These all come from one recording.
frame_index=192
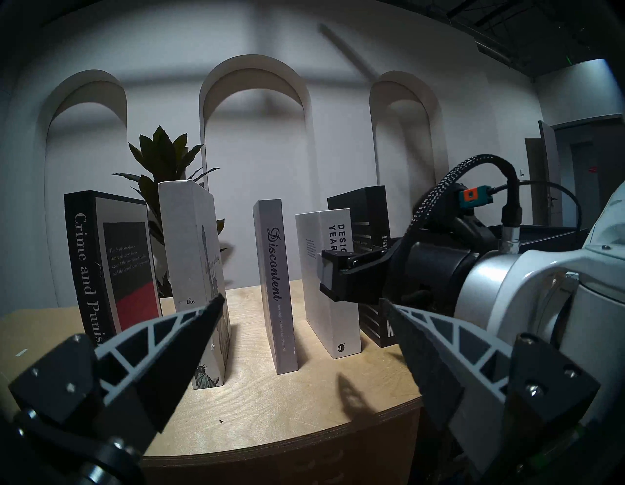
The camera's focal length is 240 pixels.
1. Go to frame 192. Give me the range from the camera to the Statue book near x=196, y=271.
28.1 centimetres
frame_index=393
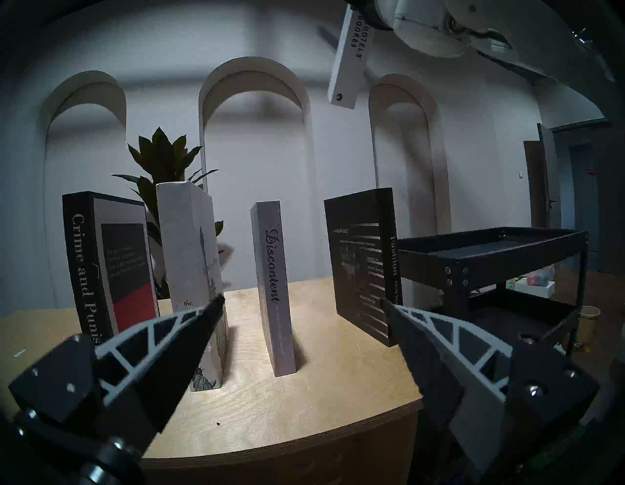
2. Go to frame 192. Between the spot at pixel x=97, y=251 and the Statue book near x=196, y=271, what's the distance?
12.0 centimetres
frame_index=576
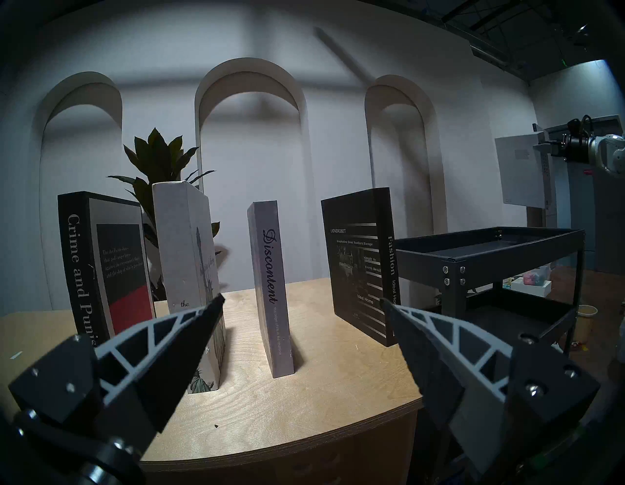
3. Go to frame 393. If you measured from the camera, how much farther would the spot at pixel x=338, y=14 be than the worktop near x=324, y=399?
145.7 centimetres
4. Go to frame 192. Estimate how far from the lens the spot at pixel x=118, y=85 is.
146.3 centimetres
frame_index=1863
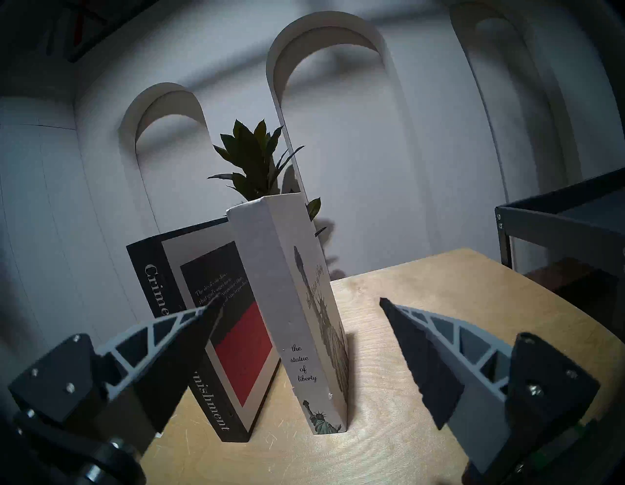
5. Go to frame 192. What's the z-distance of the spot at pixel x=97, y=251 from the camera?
24.6 centimetres
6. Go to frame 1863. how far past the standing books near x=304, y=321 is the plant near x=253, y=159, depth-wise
106.2 centimetres
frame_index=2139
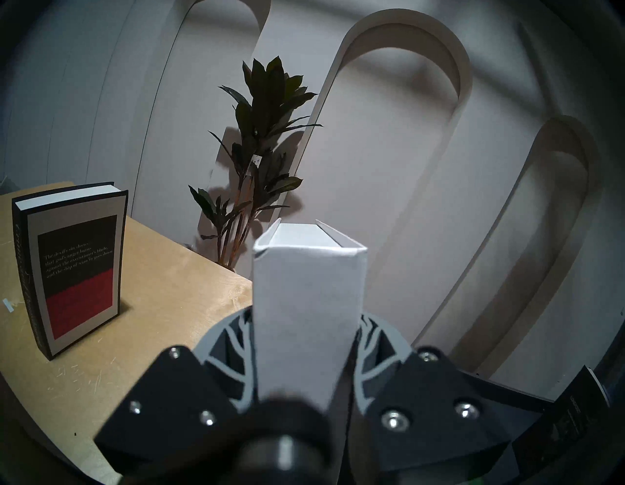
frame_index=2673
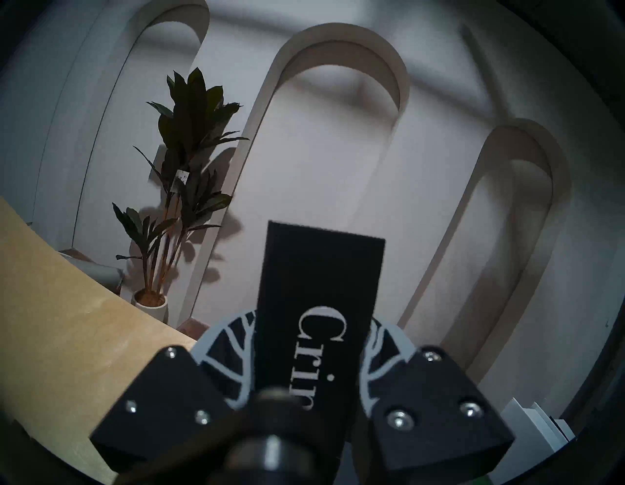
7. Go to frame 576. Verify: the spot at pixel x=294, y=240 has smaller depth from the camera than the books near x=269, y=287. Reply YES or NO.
NO
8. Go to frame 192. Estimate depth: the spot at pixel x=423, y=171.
220.4 centimetres
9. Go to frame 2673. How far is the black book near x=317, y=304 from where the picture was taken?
8.7 centimetres
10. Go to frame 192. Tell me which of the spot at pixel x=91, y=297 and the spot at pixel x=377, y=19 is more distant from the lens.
The spot at pixel x=377, y=19
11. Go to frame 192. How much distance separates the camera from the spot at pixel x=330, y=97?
172.9 centimetres
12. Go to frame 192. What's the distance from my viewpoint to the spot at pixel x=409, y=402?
24.4 centimetres
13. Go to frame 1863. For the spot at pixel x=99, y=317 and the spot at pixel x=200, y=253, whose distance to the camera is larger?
The spot at pixel x=99, y=317
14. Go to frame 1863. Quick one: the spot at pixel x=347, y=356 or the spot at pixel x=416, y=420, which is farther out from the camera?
The spot at pixel x=347, y=356
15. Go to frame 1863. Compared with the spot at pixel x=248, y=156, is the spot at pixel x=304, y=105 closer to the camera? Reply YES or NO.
NO
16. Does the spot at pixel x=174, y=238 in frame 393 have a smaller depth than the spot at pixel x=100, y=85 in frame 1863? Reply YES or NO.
YES
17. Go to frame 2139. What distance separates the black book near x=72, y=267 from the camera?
28.9 centimetres
